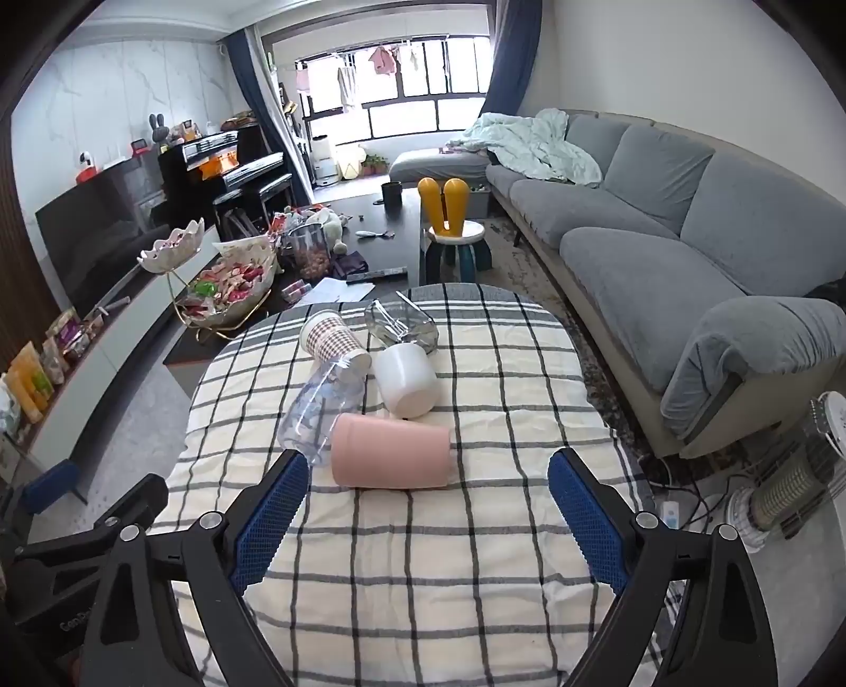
What's the real length of the pink cup at <374, 452>, longest dimension? Round it. About 4 in.
please estimate depth for the patterned paper cup at <327, 340>
Round it. About 16 in.
Estimate the camera's range to the white cup at <403, 373>. Round it. About 14 in.
Can you tell how far the checked cloth is from the camera? Round it. About 9 in.
